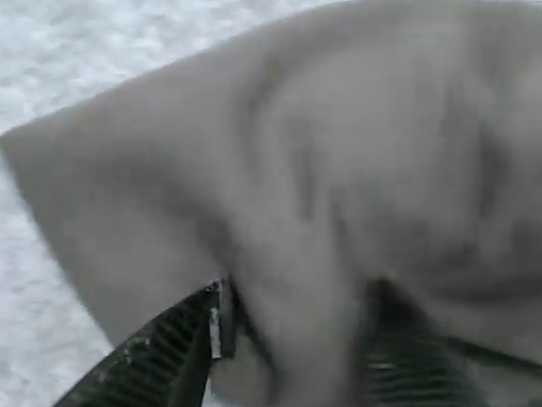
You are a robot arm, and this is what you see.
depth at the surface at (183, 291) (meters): 0.116
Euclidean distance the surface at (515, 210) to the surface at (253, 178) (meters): 0.065
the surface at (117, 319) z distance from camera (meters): 0.113
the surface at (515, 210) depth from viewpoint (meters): 0.120
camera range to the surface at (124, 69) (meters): 0.123
